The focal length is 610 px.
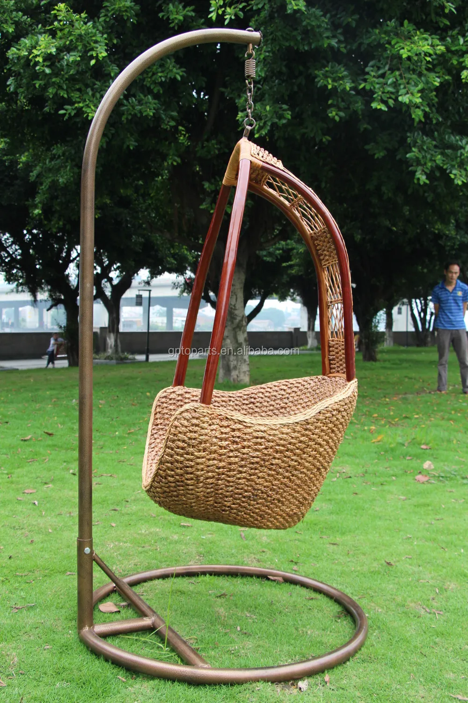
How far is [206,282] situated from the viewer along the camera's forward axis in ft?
55.6

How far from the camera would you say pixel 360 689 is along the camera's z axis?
228 centimetres

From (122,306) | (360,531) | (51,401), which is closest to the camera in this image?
(360,531)

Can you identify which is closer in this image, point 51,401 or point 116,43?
point 116,43

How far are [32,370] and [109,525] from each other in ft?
43.2

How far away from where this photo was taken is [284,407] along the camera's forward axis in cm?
370

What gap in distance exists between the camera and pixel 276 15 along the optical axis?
265 inches

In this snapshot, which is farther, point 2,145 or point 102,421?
point 2,145

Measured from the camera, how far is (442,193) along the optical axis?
26.2ft

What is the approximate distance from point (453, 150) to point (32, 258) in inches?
514

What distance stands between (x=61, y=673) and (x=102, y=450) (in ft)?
12.8

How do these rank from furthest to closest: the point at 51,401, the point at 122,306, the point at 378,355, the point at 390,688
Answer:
1. the point at 122,306
2. the point at 378,355
3. the point at 51,401
4. the point at 390,688

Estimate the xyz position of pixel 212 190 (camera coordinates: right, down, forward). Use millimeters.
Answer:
(-321, -2380, 9023)

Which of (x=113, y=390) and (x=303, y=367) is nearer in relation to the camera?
(x=113, y=390)

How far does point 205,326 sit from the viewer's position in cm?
3644

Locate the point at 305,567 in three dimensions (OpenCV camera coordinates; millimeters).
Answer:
(407, 1229, 3484)

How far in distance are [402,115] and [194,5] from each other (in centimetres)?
294

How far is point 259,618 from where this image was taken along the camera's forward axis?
2846mm

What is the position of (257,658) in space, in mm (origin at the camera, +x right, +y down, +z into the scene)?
(96, 1238, 2471)

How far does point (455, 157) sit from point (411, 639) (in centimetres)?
604

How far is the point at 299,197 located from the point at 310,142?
18.6 feet

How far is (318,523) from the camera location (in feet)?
13.7

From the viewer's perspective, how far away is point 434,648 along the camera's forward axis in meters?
2.60
